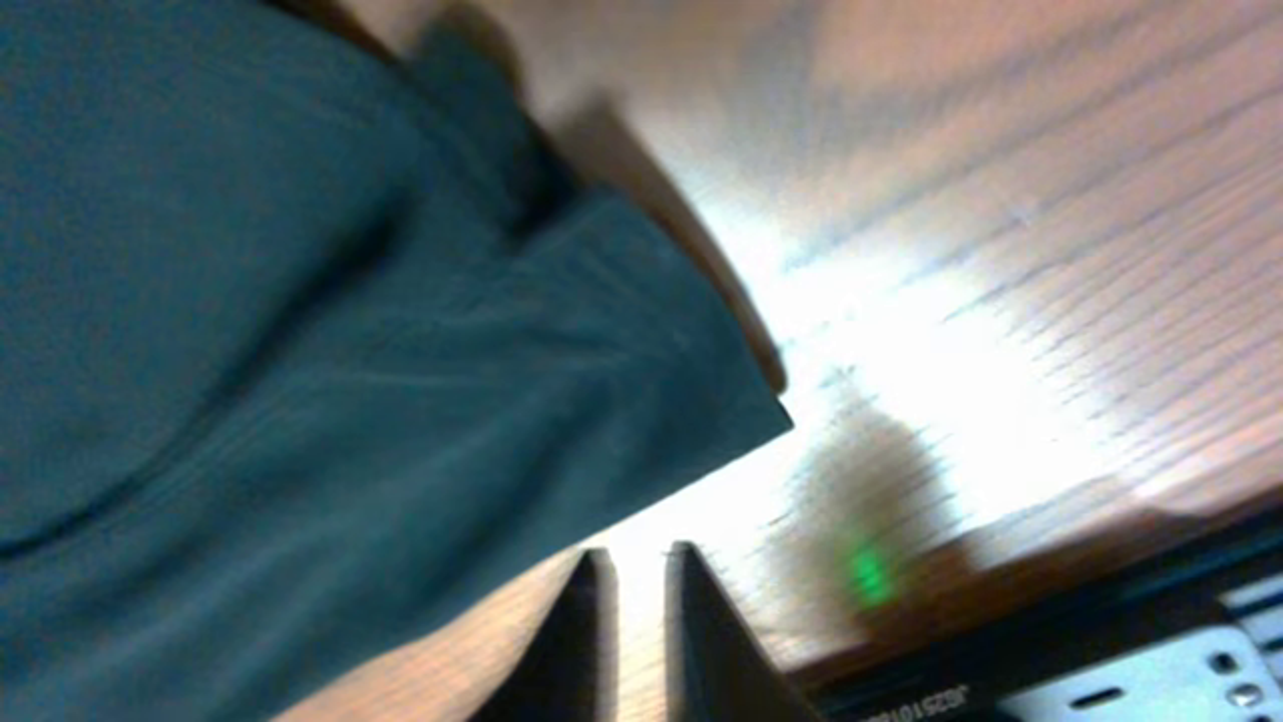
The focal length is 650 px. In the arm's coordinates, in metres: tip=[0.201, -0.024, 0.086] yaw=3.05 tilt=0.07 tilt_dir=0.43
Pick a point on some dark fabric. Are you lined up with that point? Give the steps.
Dark fabric: pixel (375, 359)
Going straight down, the gripper lands at: (659, 327)
Offset right in the image ≈ -0.084 m
Offset up in the image ≈ -0.014 m
Image right, in the arm's axes = (cos(yaw), sin(yaw)) = (cos(3.05), sin(3.05)) = (-0.996, 0.091)
Image up, in the arm's axes = (-sin(yaw), cos(yaw)) = (-0.091, -0.996)
Move = offset right * image right + offset up * image up = -0.084 * (-0.996, 0.091) + (-0.014) * (-0.091, -0.996) = (0.085, 0.006) m
New position = tip + move = (0.201, -0.024) + (0.085, 0.006) = (0.286, -0.018) m
Distance to move = sqrt(0.085^2 + 0.006^2) = 0.085 m
Lined up (within 0.02 m)? 0.085 >= 0.02, so no
